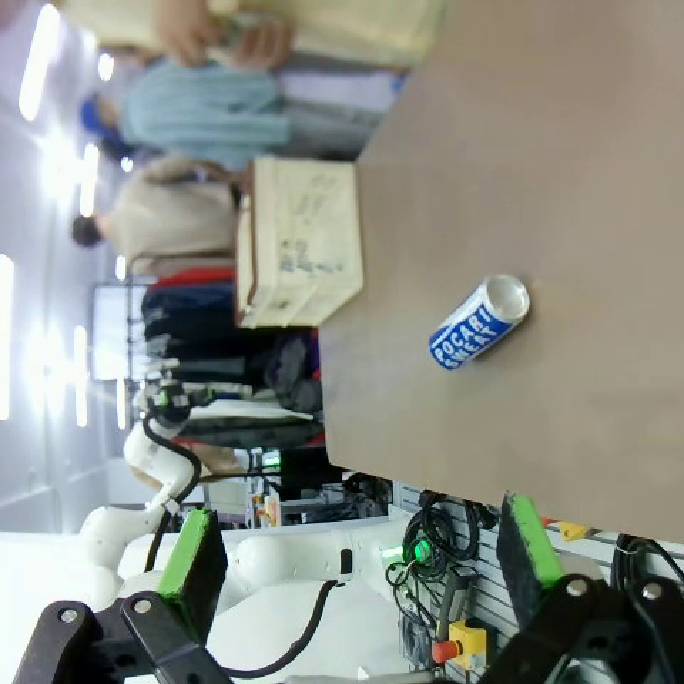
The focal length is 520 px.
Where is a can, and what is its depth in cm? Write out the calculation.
Position in the image: (495, 307)
Endpoints: (461, 305), (498, 341)
Span in pixels = √((498 - 461)² + (341 - 305)²) = 52 px
Real span ≈ 5.1 cm
Distance from the camera = focal length · real span / span in pixels = 520 · 5.1 / 52 = 51.0 cm
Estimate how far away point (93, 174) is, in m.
4.65
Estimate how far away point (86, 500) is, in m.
3.92
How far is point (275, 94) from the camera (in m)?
2.13
